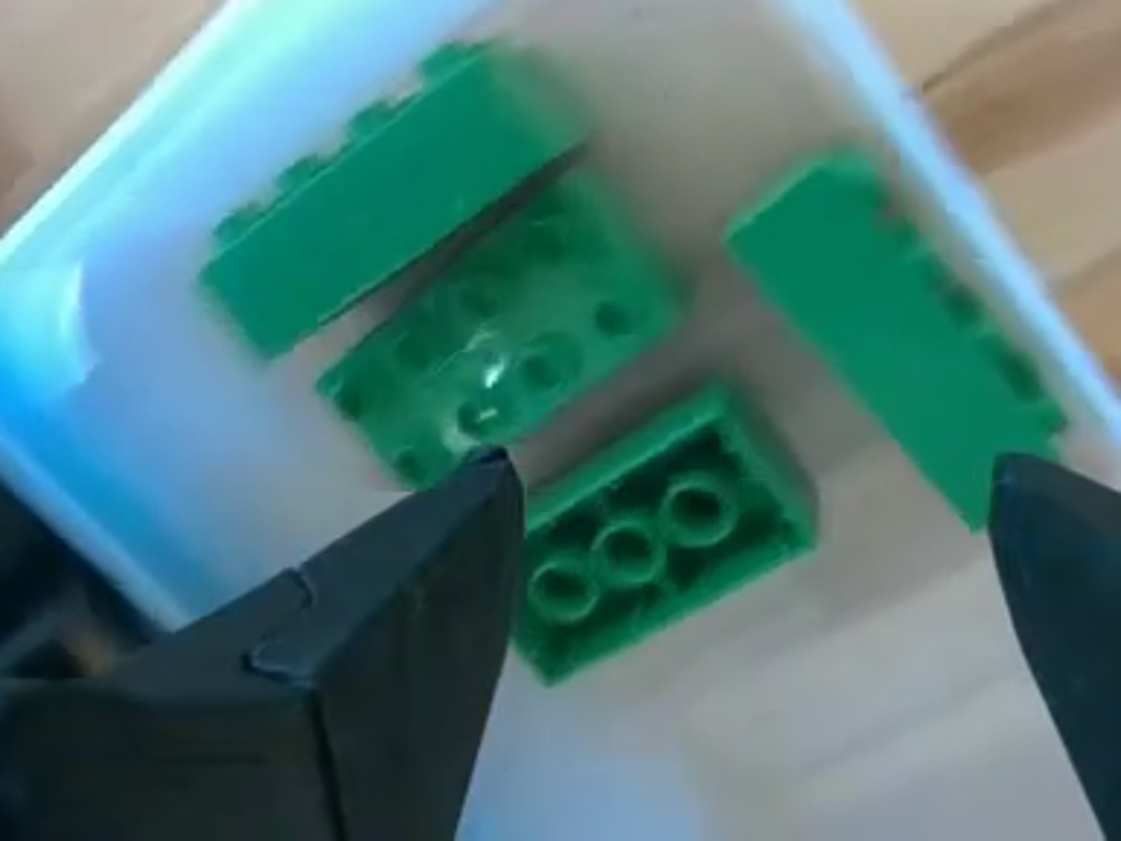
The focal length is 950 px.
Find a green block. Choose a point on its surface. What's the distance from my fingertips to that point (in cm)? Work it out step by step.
Where the fingertips would meet: at (762, 491), depth ≈ 11.0 cm
Green block: at (676, 516), depth ≈ 17.3 cm
Ahead = object depth - fingertip depth = 17.3 - 11.0 = 6.3 cm
Right of the fingertips ≈ -1.0 cm
Down from the fingertips ≈ 1.6 cm
Distance = √(ahead² + right² + down²) = √(6.3² + (-1.0)² + 1.6²) = 6.6 cm
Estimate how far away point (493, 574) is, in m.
0.09
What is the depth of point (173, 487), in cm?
20.6
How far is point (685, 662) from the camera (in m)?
0.21
